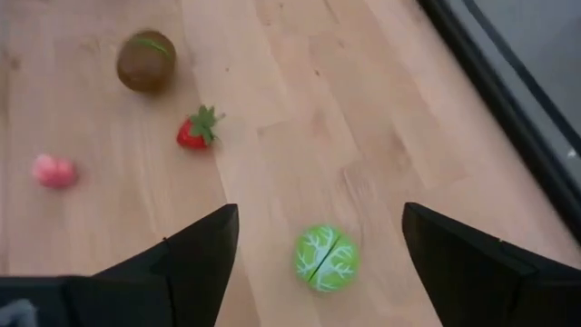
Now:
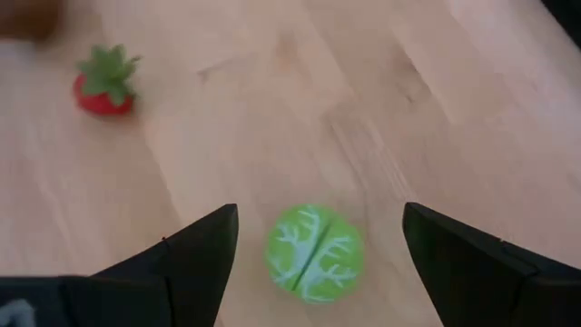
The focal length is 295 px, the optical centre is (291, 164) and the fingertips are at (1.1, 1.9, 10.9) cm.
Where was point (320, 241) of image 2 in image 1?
[332, 247]
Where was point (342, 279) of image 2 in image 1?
[344, 273]
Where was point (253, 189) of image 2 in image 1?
[287, 210]
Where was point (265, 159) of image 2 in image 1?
[297, 192]
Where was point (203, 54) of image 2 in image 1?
[263, 117]
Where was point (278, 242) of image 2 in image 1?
[305, 245]
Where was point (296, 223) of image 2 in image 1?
[318, 235]
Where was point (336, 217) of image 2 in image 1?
[343, 235]
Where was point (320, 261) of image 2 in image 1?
[331, 259]
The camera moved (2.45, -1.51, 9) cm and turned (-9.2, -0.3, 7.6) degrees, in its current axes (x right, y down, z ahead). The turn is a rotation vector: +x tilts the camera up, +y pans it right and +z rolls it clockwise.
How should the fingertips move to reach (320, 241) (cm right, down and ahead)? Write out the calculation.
Match in image 1: (332, 247)
Lens distortion: small
With the camera's turn undone = (332, 247) rotated by (9.2, 0.3, -7.6) degrees = (340, 192)
Shift in y = 192 - 241 = -49 px
Pixels from centre = 192 - 164 = 28 px
Depth = (focal length * move down - pixels from centre * move ahead) / shift = (295 * (-1.51) - 28 * 9) / (-49) = (-445.45 - 252) / (-49) = -697.45 / (-49) = 14.2 cm
Right of the camera = (x - centre x) * depth / focal length = (320 - 291) * 14.2 / 295 = 1.4 cm
Down from the camera = (y - centre y) * depth / focal length = (241 - 164) * 14.2 / 295 = 3.7 cm
Offset = (right, down, depth) - fingertips = (1.4, 3.7, 14.2) - (1.1, 1.9, 10.9) = (0.3, 1.8, 3.3) cm
Would the fingertips close on that exact spot? no
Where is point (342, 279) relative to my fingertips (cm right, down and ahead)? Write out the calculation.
Match in image 1: (344, 273)
Lens distortion: small
With the camera's turn undone = (344, 273) rotated by (9.2, 0.3, -7.6) degrees = (354, 214)
Shift in y = 214 - 279 = -65 px
Pixels from centre = 214 - 164 = 50 px
Depth = (focal length * move down - pixels from centre * move ahead) / shift = (295 * (-1.51) - 50 * 9) / (-65) = (-445.45 - 450) / (-65) = -895.45 / (-65) = 13.8 cm
Right of the camera = (x - centre x) * depth / focal length = (342 - 291) * 13.8 / 295 = 2.4 cm
Down from the camera = (y - centre y) * depth / focal length = (279 - 164) * 13.8 / 295 = 5.4 cm
Offset = (right, down, depth) - fingertips = (2.4, 5.4, 13.8) - (1.1, 1.9, 10.9) = (1.3, 3.5, 2.9) cm
Would the fingertips close on that exact spot? no
